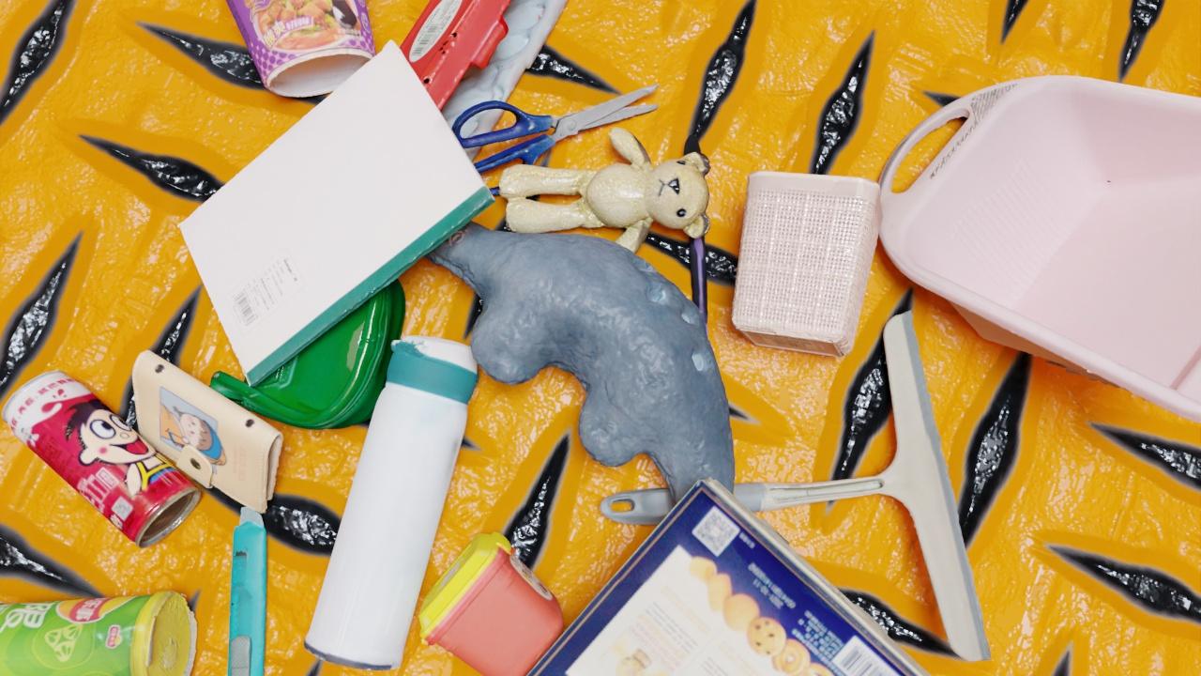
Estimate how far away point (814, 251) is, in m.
0.569
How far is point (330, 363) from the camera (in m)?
0.578
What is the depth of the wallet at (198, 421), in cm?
60.2
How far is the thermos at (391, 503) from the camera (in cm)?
60.0
